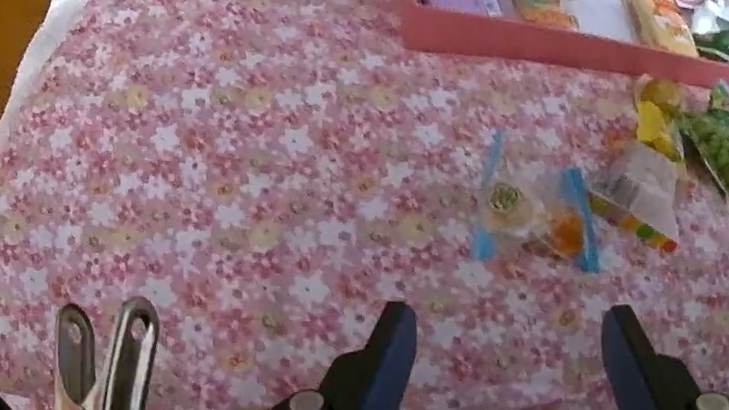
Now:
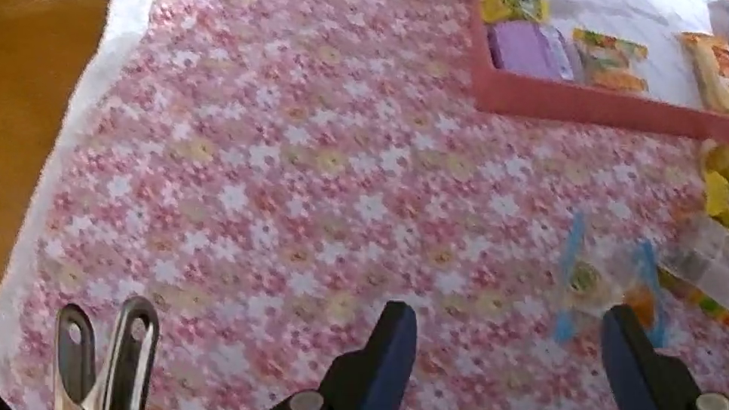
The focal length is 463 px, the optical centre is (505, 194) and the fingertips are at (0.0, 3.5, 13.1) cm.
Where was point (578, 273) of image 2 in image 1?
[500, 193]
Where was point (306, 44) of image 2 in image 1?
out of view
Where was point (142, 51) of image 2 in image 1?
[86, 14]
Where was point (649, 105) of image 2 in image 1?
[579, 39]
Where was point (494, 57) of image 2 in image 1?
out of view
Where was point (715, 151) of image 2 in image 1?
[650, 85]
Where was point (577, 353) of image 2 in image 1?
[503, 276]
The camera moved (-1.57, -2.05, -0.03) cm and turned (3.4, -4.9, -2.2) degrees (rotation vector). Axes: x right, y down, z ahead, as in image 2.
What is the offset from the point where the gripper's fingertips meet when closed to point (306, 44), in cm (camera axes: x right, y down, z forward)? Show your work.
In image 1: out of view, so can't triangulate
Depth: about 22.5 cm
Right of the camera: about -10.8 cm
Down from the camera: about -8.2 cm
From the fingertips = (right, down, depth) - fingertips = (-10.8, -8.2, 22.5) - (0.0, 3.5, 13.1) = (-10.8, -11.7, 9.4) cm
Between the fingers? no
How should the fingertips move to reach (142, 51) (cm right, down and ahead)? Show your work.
In image 1: (86, 14)
Lens distortion: too large to triangulate
Depth: about 19.3 cm
Right of the camera: about -20.5 cm
Down from the camera: about -8.1 cm
From the fingertips = (right, down, depth) - fingertips = (-20.5, -8.1, 19.3) - (0.0, 3.5, 13.1) = (-20.5, -11.6, 6.2) cm
Between the fingers? no
